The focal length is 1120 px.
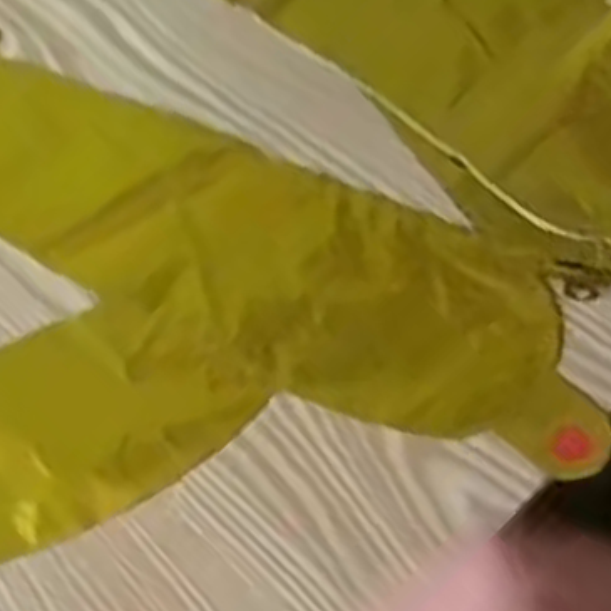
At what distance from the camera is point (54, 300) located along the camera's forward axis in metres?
0.497

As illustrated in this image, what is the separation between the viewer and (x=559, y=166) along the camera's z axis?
51.9 centimetres

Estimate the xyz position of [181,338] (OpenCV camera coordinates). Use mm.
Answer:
(-53, 15, 483)

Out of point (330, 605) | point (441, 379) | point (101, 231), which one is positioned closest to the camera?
point (330, 605)

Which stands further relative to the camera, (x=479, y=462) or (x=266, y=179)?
(x=266, y=179)

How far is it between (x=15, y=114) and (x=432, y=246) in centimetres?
21.3

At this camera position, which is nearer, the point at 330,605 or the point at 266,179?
the point at 330,605

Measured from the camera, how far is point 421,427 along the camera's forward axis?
1.490 ft

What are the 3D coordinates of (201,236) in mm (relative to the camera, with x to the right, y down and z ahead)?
(-47, -31, 508)

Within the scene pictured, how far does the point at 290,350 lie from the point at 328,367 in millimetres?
18

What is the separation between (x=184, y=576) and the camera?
0.425 meters

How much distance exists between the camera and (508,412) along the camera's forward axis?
1.494ft

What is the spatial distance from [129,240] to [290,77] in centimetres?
12.0

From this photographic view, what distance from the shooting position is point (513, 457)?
1.451 ft

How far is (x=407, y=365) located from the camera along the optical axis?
47.0 cm

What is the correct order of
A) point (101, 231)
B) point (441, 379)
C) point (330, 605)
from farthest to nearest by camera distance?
point (101, 231)
point (441, 379)
point (330, 605)

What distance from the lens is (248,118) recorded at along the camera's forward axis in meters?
0.548

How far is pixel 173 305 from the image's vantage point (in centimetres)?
49.2

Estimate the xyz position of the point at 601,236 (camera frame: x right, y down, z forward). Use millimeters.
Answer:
(131, -30, 499)

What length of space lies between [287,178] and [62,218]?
0.344 ft

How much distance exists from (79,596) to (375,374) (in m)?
0.148

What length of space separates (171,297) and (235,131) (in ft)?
0.313
